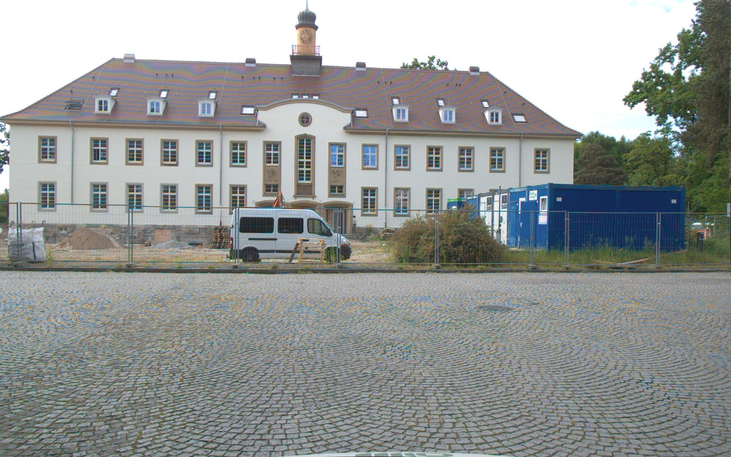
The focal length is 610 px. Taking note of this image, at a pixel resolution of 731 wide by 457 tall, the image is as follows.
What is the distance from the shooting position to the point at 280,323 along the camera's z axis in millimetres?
9316

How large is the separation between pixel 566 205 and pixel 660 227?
4.27m

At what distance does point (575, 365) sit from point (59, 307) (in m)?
8.97

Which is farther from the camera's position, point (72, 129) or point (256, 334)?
point (72, 129)

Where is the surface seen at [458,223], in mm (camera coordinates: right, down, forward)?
(3301, -50, 23430)

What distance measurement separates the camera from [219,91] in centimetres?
5824

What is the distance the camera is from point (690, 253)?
24762mm

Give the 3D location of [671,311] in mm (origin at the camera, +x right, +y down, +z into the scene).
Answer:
(5561, 1532, 11414)

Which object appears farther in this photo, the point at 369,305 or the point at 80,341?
the point at 369,305

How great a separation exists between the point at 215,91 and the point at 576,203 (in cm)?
4167

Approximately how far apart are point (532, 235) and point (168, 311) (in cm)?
1933

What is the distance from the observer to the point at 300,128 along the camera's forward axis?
181ft

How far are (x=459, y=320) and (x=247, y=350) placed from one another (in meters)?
3.90

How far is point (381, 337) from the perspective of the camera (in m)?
8.26

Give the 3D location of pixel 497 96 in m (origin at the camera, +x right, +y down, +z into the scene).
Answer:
(12.53, -12.12, 61.23)

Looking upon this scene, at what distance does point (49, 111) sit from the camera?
175 feet

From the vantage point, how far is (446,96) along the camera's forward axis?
60.7 meters

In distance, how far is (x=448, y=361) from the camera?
691 cm

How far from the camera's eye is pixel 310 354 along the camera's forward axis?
713 cm

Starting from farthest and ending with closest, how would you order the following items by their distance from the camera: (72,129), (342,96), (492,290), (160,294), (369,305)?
1. (342,96)
2. (72,129)
3. (492,290)
4. (160,294)
5. (369,305)

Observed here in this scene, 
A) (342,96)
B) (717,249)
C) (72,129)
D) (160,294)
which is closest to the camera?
(160,294)

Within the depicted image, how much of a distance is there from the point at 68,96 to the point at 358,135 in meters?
26.5

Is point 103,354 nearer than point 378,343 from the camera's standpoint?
Yes
